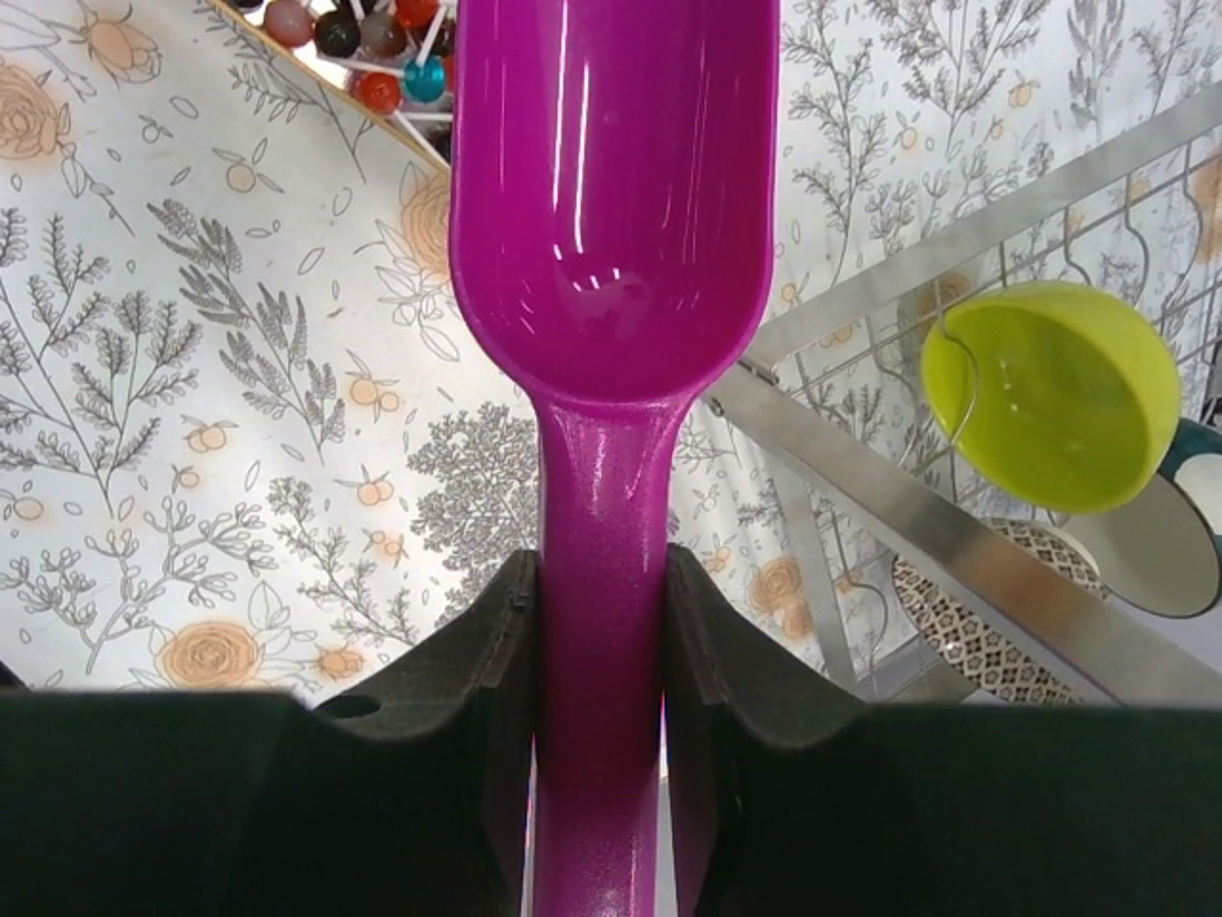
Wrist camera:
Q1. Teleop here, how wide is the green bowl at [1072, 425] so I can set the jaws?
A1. Around 10.3 cm

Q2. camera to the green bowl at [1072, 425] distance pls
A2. Around 34.6 cm

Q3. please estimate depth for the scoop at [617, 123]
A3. Around 12.3 cm

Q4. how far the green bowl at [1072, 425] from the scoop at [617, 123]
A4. Around 31.1 cm

